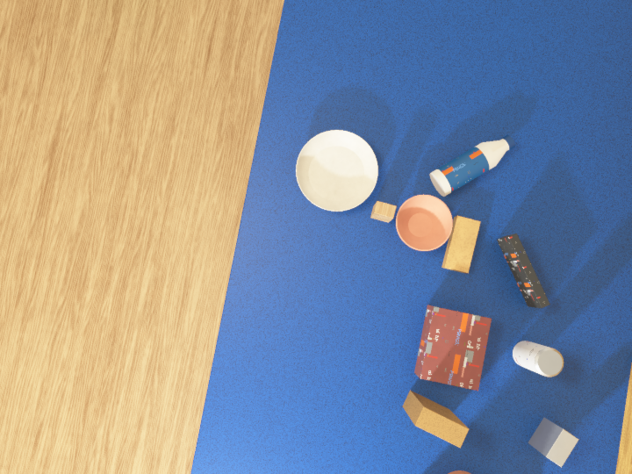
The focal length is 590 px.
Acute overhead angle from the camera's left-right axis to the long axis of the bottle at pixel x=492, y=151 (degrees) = 31 deg
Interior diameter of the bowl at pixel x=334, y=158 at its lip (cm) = 16.5 centimetres
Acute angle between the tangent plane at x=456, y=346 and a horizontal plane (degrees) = 0 deg
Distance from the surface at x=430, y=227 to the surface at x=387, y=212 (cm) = 13.0 centimetres
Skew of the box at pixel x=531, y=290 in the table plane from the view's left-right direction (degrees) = 66 deg
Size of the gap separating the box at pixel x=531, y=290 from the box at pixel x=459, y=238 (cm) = 4.8 centimetres
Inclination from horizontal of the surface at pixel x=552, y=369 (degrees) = 1 deg
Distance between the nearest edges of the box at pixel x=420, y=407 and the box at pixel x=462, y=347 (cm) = 3.6 centimetres
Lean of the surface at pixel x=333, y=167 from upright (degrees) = 90 deg
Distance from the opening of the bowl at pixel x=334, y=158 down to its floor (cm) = 3.4 centimetres
